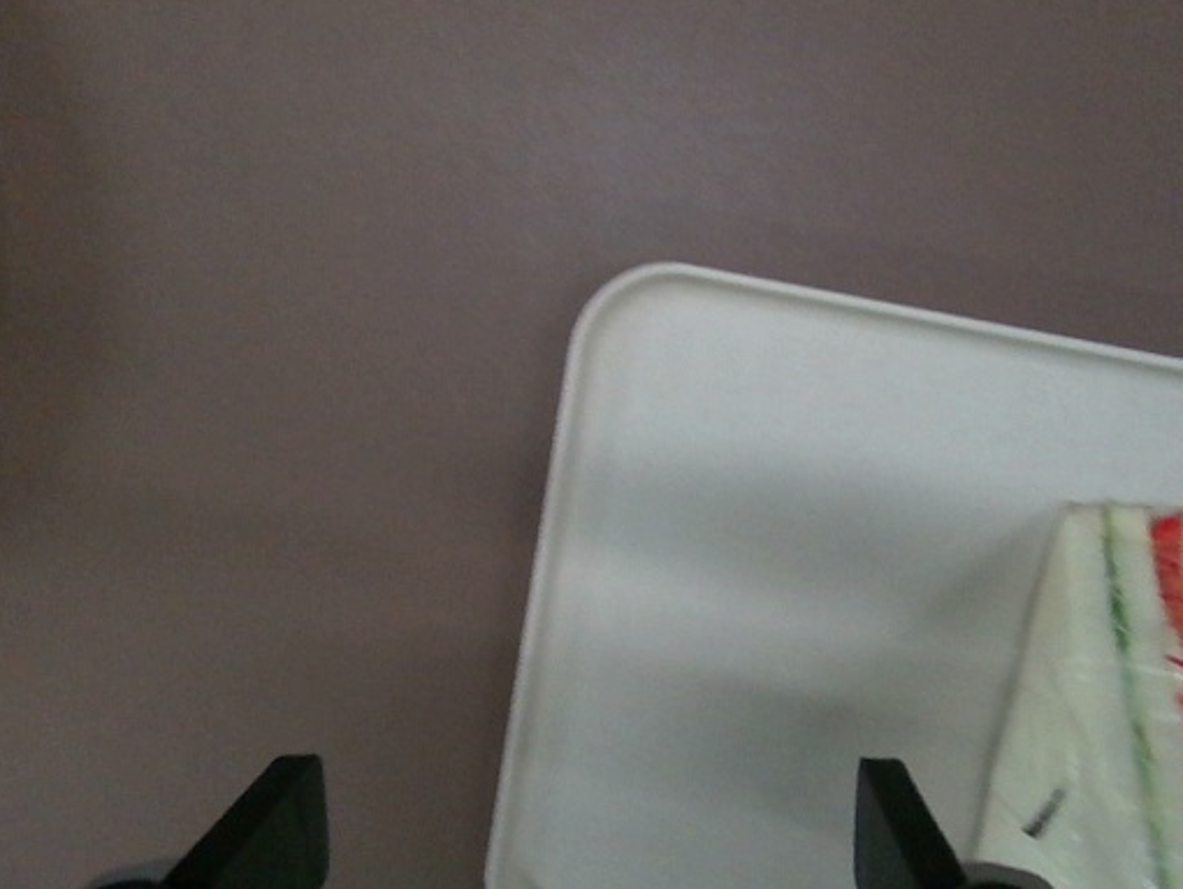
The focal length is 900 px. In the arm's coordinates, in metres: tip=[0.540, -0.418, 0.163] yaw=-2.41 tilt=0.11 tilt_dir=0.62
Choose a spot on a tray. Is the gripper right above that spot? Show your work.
Tray: at (752, 586)
Spot straight below the gripper: (679, 559)
Error right in the image ≈ 0.026 m
Error up in the image ≈ -0.010 m
Image right, in the arm's axes = (cos(yaw), sin(yaw)) = (cos(-2.41), sin(-2.41)) = (-0.744, -0.668)
Image up, in the arm's axes = (-sin(yaw), cos(yaw)) = (0.668, -0.744)
Move = error right · image right + error up · image up = 0.026 · (-0.744, -0.668) + (-0.010) · (0.668, -0.744) = (-0.026, -0.010) m
Goal = tip + move = (0.540, -0.418) + (-0.026, -0.010) = (0.514, -0.428) m
Distance to move = √((-0.026)² + (-0.010)²) = 0.028 m
Lined up (within 0.02 m)? 0.028 ≥ 0.02, so no
